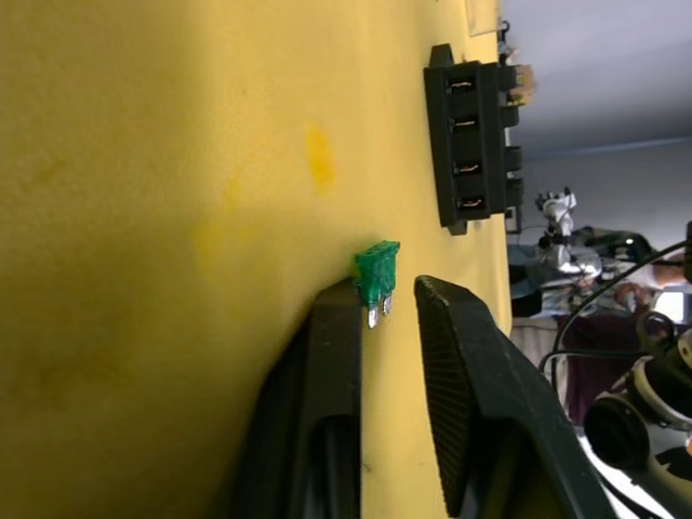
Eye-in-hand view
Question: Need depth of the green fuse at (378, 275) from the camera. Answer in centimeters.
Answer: The picture puts the green fuse at (378, 275) at a depth of 10.2 cm.

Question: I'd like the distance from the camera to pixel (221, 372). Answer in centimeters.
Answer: The picture puts pixel (221, 372) at a depth of 6.5 cm.

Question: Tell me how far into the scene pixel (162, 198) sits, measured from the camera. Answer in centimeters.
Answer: The picture puts pixel (162, 198) at a depth of 5.9 cm.

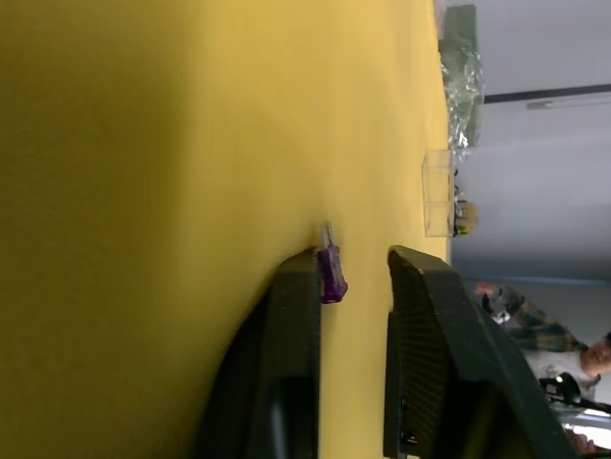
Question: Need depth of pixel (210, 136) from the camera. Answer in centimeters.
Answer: The picture puts pixel (210, 136) at a depth of 6.5 cm.

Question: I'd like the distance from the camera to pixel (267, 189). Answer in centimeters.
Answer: The picture puts pixel (267, 189) at a depth of 8.2 cm.

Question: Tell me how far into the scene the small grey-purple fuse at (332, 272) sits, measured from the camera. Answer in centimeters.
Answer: The picture puts the small grey-purple fuse at (332, 272) at a depth of 9.2 cm.

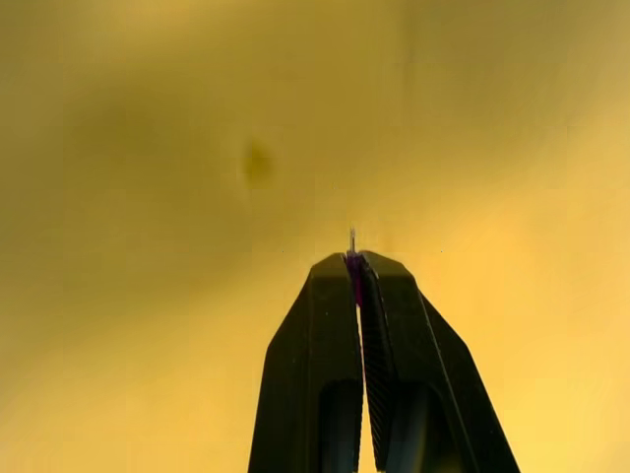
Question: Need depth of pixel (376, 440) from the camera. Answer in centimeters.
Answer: The picture puts pixel (376, 440) at a depth of 7.1 cm.

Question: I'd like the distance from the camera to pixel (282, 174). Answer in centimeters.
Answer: The picture puts pixel (282, 174) at a depth of 12.3 cm.

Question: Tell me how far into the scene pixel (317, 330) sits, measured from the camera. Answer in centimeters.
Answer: The picture puts pixel (317, 330) at a depth of 6.5 cm.

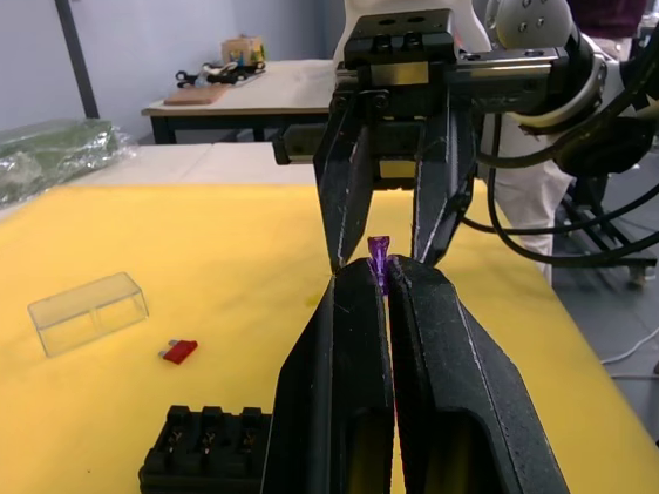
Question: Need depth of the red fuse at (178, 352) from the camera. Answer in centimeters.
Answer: The picture puts the red fuse at (178, 352) at a depth of 28.7 cm.

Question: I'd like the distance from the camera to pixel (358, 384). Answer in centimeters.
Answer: The picture puts pixel (358, 384) at a depth of 6.2 cm.

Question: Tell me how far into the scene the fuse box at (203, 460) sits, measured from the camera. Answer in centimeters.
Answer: The picture puts the fuse box at (203, 460) at a depth of 18.7 cm.

